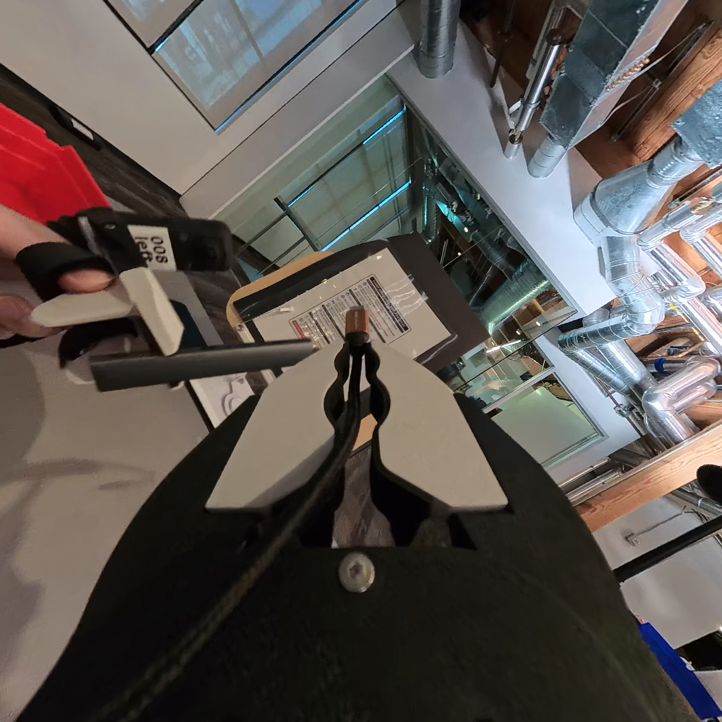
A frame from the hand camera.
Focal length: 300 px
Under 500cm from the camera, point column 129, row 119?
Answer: yes
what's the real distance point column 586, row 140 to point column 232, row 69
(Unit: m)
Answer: ~3.046m
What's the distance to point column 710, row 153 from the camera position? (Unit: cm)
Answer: ~149.4cm
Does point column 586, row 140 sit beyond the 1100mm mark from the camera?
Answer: yes
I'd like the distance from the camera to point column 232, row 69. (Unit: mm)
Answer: ~2538mm
